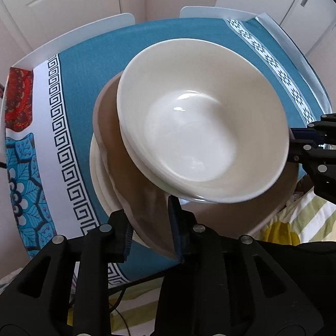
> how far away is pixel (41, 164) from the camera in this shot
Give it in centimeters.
Roughly 16.7cm
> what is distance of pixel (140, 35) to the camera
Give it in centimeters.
Roughly 24.5cm
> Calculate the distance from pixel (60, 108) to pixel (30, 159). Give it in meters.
Roughly 0.090m
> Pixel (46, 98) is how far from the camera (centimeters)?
Roughly 18.9cm
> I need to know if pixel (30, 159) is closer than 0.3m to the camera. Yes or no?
Yes
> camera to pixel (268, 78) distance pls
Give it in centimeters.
Roughly 26.5cm
